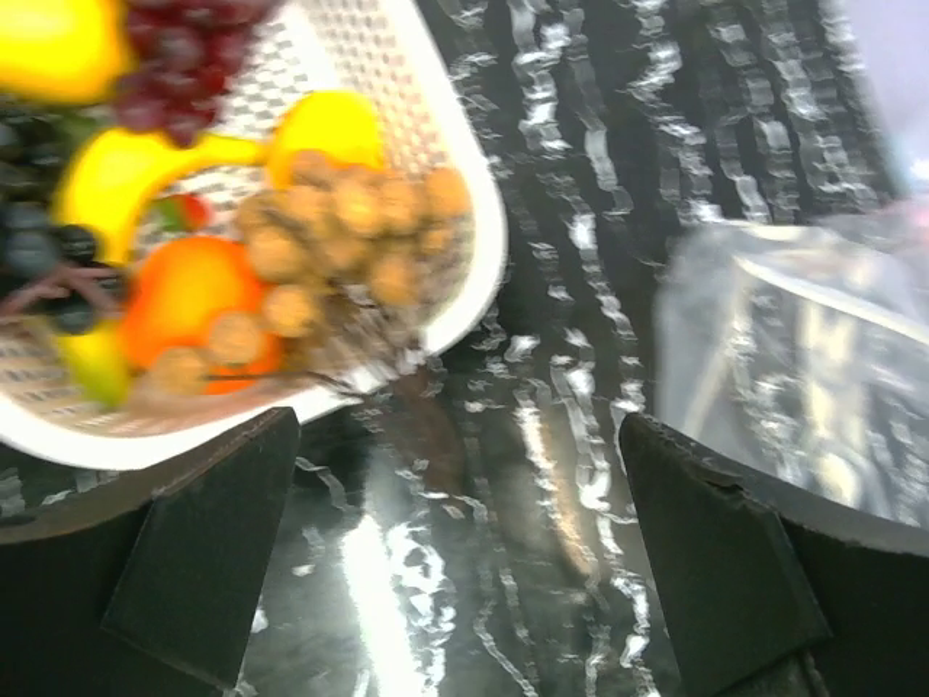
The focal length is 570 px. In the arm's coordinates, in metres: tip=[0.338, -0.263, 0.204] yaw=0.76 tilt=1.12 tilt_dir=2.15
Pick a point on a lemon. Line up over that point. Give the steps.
Lemon: pixel (334, 122)
Spot straight below the gripper: (345, 455)
Offset right in the image ~ -0.026 m
Offset up in the image ~ 0.171 m
Image right, in the arm's axes = (cos(yaw), sin(yaw)) = (cos(0.76), sin(0.76)) = (0.725, 0.689)
Image up, in the arm's axes = (-sin(yaw), cos(yaw)) = (-0.689, 0.725)
Move = offset right * image right + offset up * image up = -0.026 * (0.725, 0.689) + 0.171 * (-0.689, 0.725) = (-0.137, 0.106) m
New position = tip + move = (0.338, -0.263) + (-0.137, 0.106) = (0.201, -0.157) m
Length of the move = sqrt((-0.137)**2 + 0.106**2) = 0.173 m
Lined up before the move (within 0.02 m)? 0.173 >= 0.02, so no
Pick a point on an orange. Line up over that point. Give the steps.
Orange: pixel (195, 279)
Spot straight below the gripper: (345, 455)
Offset right in the image ~ -0.080 m
Offset up in the image ~ 0.069 m
Image right, in the arm's axes = (cos(yaw), sin(yaw)) = (cos(0.76), sin(0.76)) = (0.725, 0.689)
Image up, in the arm's axes = (-sin(yaw), cos(yaw)) = (-0.689, 0.725)
Move = offset right * image right + offset up * image up = -0.080 * (0.725, 0.689) + 0.069 * (-0.689, 0.725) = (-0.106, -0.005) m
New position = tip + move = (0.338, -0.263) + (-0.106, -0.005) = (0.232, -0.268) m
Length of the move = sqrt((-0.106)**2 + (-0.005)**2) = 0.106 m
Lined up before the move (within 0.02 m)? 0.106 >= 0.02, so no
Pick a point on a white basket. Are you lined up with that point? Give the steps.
White basket: pixel (369, 47)
Spot straight below the gripper: (345, 455)
Offset right in the image ~ -0.009 m (as if seen from straight overhead; perspective puts the point's pixel right of the landing spot)
Offset up in the image ~ 0.225 m
Image right, in the arm's axes = (cos(yaw), sin(yaw)) = (cos(0.76), sin(0.76)) = (0.725, 0.689)
Image up, in the arm's axes = (-sin(yaw), cos(yaw)) = (-0.689, 0.725)
Move = offset right * image right + offset up * image up = -0.009 * (0.725, 0.689) + 0.225 * (-0.689, 0.725) = (-0.162, 0.157) m
New position = tip + move = (0.338, -0.263) + (-0.162, 0.157) = (0.176, -0.106) m
Length of the move = sqrt((-0.162)**2 + 0.157**2) = 0.226 m
Lined up (within 0.02 m)? 0.226 >= 0.02, so no
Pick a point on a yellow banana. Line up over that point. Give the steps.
Yellow banana: pixel (121, 170)
Spot straight below the gripper: (345, 455)
Offset right in the image ~ -0.123 m
Offset up in the image ~ 0.131 m
Image right, in the arm's axes = (cos(yaw), sin(yaw)) = (cos(0.76), sin(0.76)) = (0.725, 0.689)
Image up, in the arm's axes = (-sin(yaw), cos(yaw)) = (-0.689, 0.725)
Move = offset right * image right + offset up * image up = -0.123 * (0.725, 0.689) + 0.131 * (-0.689, 0.725) = (-0.179, 0.010) m
New position = tip + move = (0.338, -0.263) + (-0.179, 0.010) = (0.159, -0.253) m
Length of the move = sqrt((-0.179)**2 + 0.010**2) = 0.179 m
Lined up before the move (within 0.02 m)? 0.179 >= 0.02, so no
